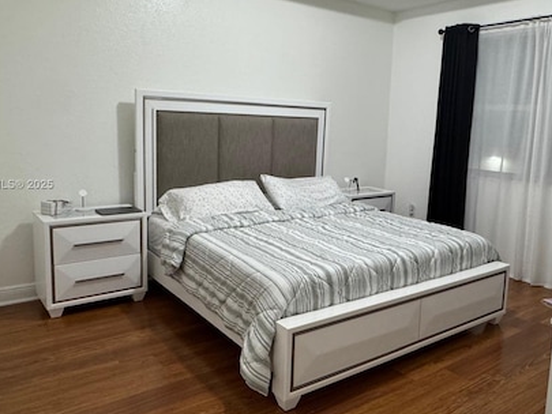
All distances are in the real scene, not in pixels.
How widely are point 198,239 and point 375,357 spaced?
121 centimetres

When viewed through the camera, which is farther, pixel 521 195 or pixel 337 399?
pixel 521 195

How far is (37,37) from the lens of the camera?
3.17 metres

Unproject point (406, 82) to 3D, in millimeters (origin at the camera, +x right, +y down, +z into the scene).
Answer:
(1310, -1248, 4748)

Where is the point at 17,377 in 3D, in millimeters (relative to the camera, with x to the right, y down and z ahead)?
(-1218, 805, 2466)

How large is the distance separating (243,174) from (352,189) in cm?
120

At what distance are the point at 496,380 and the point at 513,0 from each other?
9.89 feet

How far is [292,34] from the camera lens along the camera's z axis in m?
4.17

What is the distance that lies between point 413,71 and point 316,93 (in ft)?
3.45

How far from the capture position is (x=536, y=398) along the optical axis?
2.28 m

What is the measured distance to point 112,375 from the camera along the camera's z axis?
2.50 meters

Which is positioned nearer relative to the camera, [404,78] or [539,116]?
[539,116]

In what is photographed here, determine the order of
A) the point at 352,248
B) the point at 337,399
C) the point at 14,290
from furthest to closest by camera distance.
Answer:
the point at 14,290 → the point at 352,248 → the point at 337,399

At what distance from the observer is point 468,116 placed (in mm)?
4131

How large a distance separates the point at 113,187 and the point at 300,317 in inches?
77.8

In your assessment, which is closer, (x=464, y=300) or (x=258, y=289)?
(x=258, y=289)

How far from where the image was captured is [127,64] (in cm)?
348

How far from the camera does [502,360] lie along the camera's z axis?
8.68 ft

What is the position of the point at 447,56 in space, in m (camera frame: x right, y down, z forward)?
(1.54, -1.35, 4.22)

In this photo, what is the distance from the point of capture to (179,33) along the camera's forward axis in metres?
3.64

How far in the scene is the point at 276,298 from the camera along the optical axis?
221 cm

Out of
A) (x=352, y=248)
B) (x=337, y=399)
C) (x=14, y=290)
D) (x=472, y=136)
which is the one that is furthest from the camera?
(x=472, y=136)

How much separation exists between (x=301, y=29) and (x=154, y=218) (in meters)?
2.08
